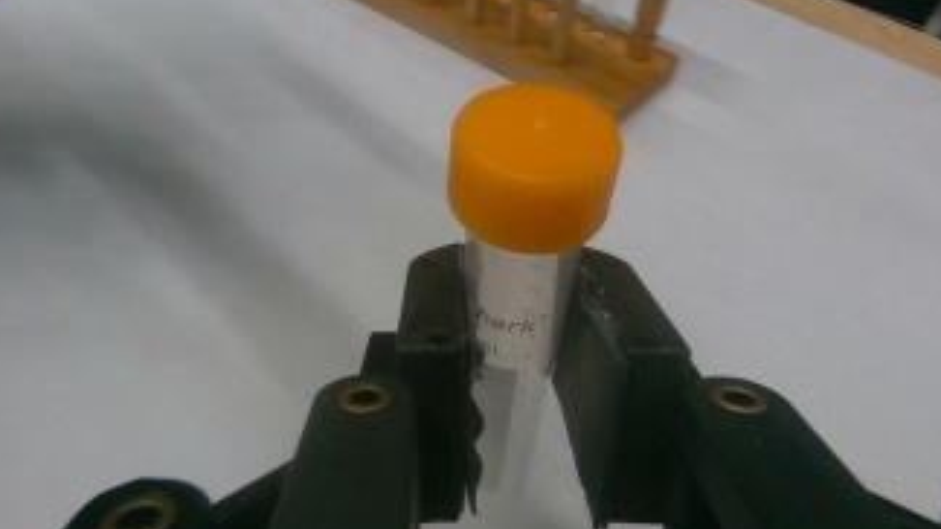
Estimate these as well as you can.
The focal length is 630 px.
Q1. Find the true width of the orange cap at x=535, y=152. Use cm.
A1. 1.6 cm

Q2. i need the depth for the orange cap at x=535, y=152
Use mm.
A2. 60 mm

